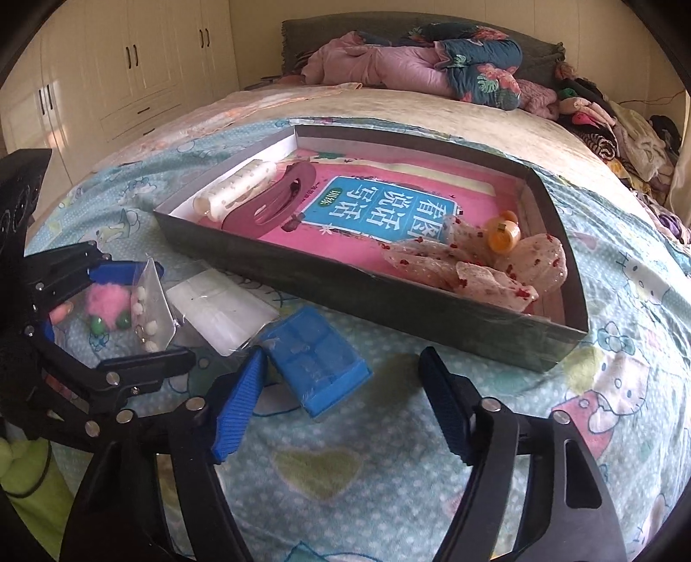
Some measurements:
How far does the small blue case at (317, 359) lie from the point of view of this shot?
The small blue case at (317, 359) lies at roughly 10.1 cm from the camera.
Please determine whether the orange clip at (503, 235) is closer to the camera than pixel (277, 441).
no
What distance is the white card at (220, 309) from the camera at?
The white card at (220, 309) sits 12.9 cm from the camera.
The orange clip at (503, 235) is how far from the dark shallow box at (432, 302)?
The segment joining the dark shallow box at (432, 302) and the orange clip at (503, 235) has a length of 6.5 cm.
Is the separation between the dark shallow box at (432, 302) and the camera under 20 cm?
yes
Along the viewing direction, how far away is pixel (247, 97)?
The depth of pixel (247, 97) is 101.5 cm.
